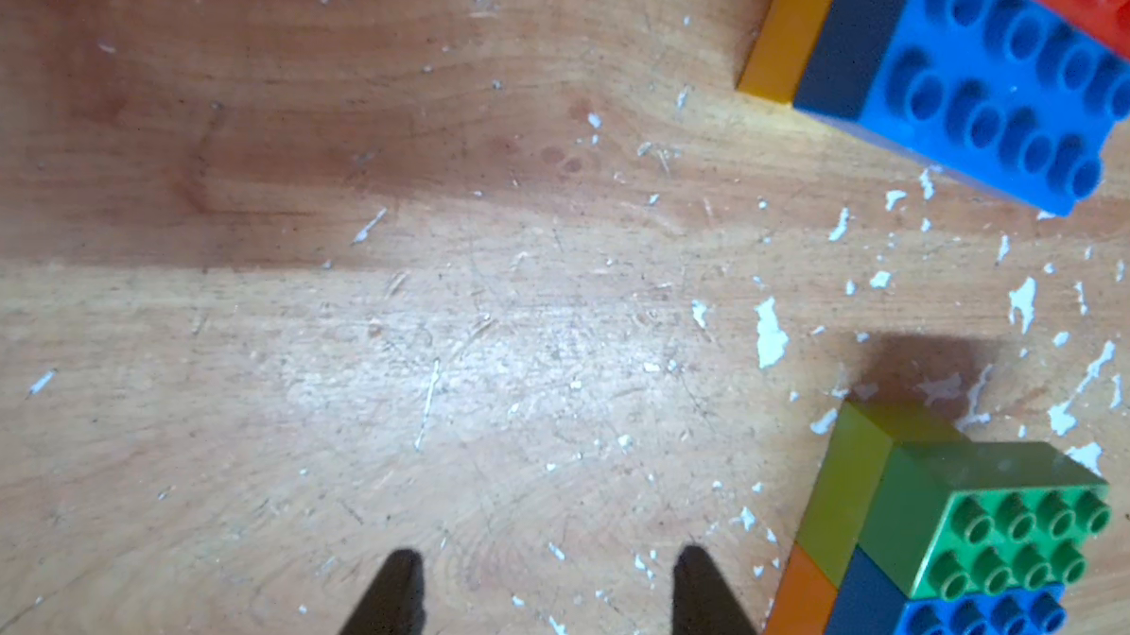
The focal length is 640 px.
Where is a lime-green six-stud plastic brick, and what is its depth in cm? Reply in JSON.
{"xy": [982, 521], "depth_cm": 16.2}
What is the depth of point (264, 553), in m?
0.147
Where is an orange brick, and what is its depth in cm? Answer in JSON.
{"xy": [805, 592], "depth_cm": 19.8}
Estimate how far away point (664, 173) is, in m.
0.150
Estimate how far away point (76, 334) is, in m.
0.121
